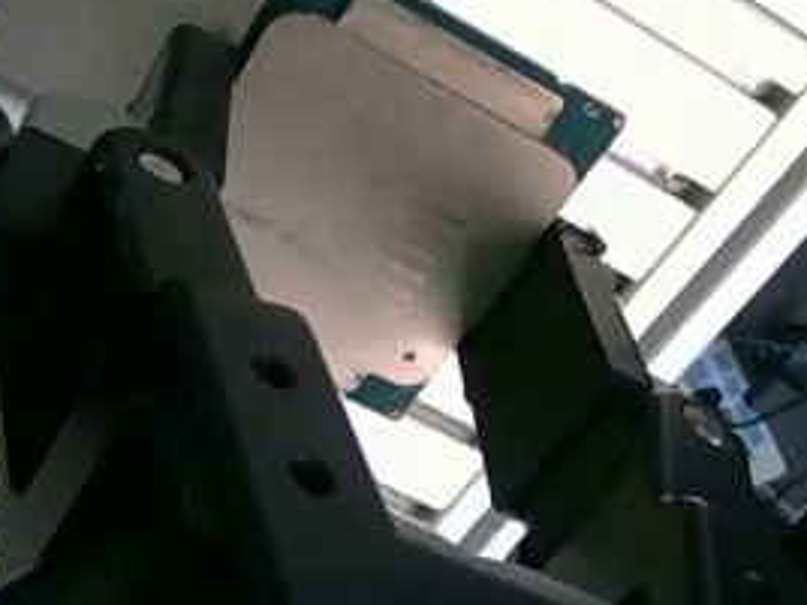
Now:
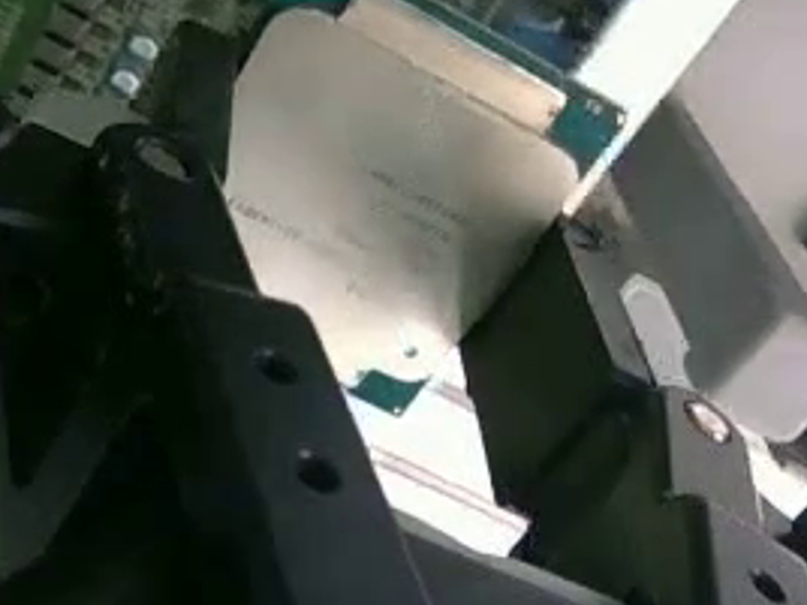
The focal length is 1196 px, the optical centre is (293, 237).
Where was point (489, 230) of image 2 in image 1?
moved
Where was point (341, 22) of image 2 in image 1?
moved
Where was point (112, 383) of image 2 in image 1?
on the gripper
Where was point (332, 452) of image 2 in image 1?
on the gripper
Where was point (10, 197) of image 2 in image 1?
on the gripper
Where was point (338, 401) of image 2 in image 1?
on the gripper
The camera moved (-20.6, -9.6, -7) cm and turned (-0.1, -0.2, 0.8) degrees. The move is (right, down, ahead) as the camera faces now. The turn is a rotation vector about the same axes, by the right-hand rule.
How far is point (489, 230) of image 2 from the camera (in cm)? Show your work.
In image 1: it moved, so can't triangulate
Depth ≈ 14.5 cm
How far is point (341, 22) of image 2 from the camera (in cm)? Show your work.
In image 1: it moved, so can't triangulate
Depth ≈ 13.3 cm
